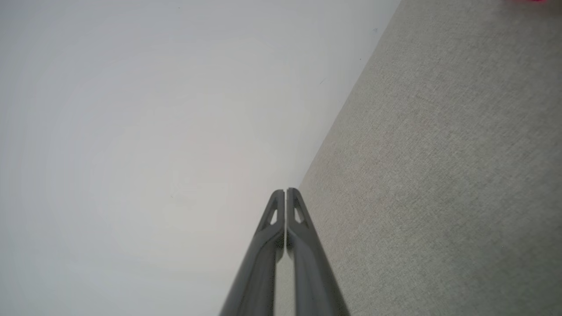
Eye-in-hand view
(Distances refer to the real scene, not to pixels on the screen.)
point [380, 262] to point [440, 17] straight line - 257 mm
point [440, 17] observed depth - 221 mm
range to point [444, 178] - 166 mm
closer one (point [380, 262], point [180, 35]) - Point [380, 262]
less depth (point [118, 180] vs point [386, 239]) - Point [386, 239]
